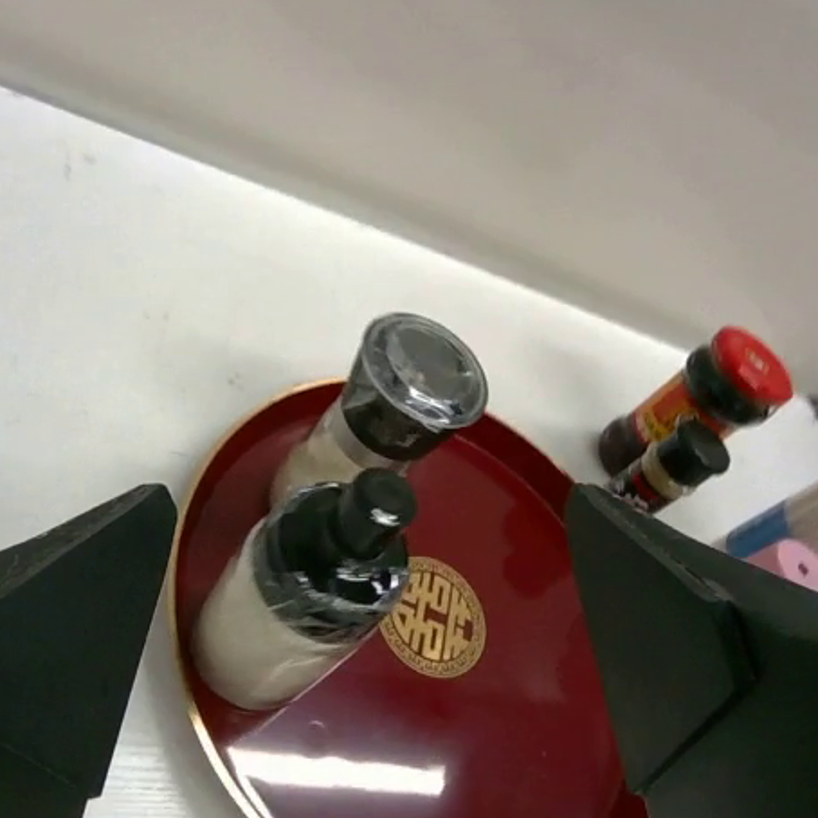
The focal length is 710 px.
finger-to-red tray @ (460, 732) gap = 25.7 centimeters.
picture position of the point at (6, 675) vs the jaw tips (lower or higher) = Lower.
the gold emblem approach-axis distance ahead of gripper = 7.8 centimeters.
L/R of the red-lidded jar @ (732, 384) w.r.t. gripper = Right.
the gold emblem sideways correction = Right 3.1 centimeters.
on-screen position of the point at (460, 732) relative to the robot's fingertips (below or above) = Below.
